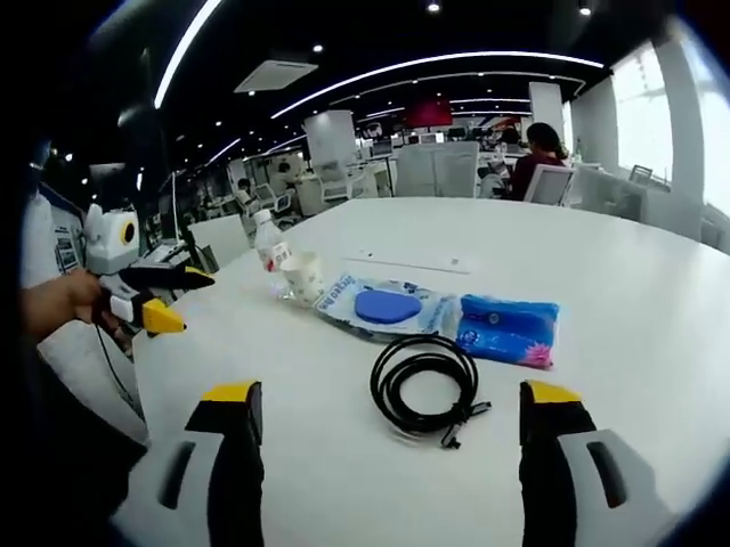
What's the camera's distance to the thin white strip at <411, 261> in cm? Answer in a sentence. Answer: The camera is 52.5 centimeters from the thin white strip at <411, 261>.
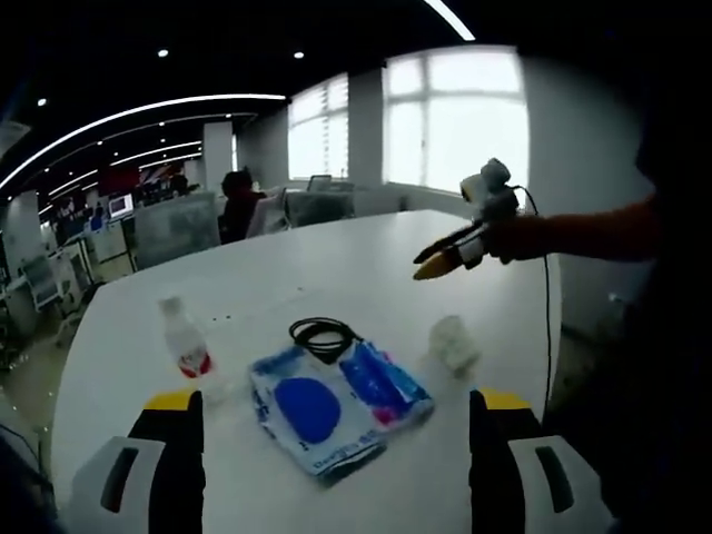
What's the camera's distance to the crumpled white packet at <455, 338> in cm? Answer in a sentence. Answer: The camera is 35.9 centimeters from the crumpled white packet at <455, 338>.
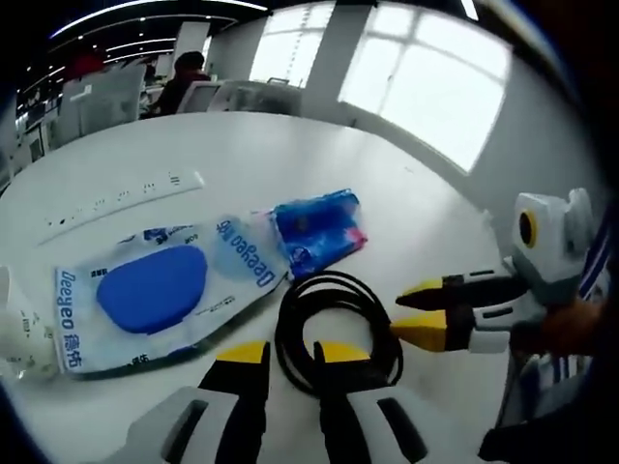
What's the camera's distance to the surface at <179, 323> in cm? Answer in a sentence. Answer: The camera is 12.9 centimeters from the surface at <179, 323>.
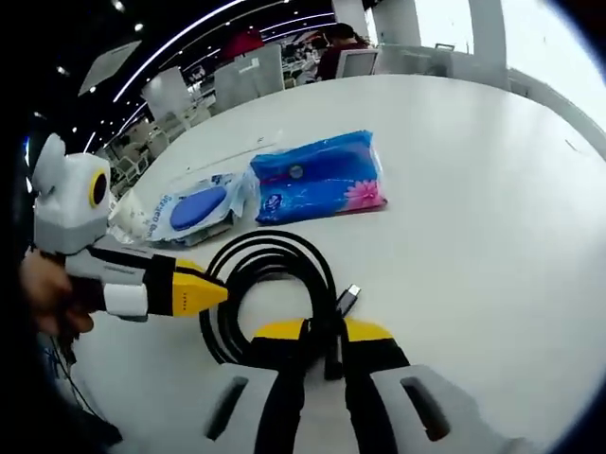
What's the camera's distance to the surface at <295, 282> in cm? Answer in a sentence. Answer: The camera is 15.9 centimeters from the surface at <295, 282>.
